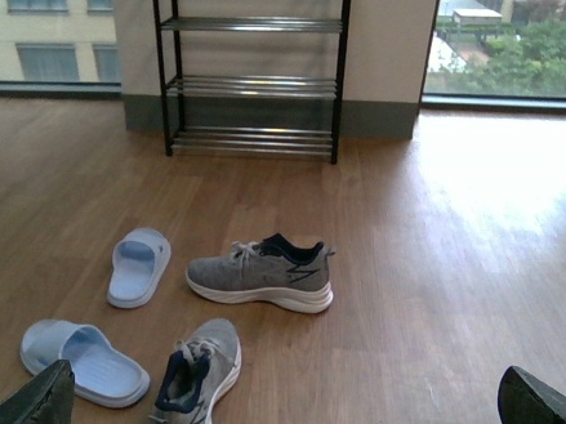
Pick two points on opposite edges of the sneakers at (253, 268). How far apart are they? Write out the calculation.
Physical size ≈ 24.8 cm
Edge pixels: (192, 261), (329, 278)
Size in pixels = sqrt((329 - 192)^2 + (278 - 261)^2) = 138 px
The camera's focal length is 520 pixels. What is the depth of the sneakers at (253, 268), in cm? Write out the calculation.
Distance from the camera = focal length * physical size / size in pixels = 520 * 24.8 / 138 = 93.4 cm
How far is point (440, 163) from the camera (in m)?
1.496
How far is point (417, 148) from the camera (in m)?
1.583
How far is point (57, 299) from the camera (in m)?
0.926
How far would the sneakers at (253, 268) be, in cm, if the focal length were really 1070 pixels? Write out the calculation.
Distance from the camera = focal length * physical size / size in pixels = 1070 * 24.8 / 138 = 192.3 cm
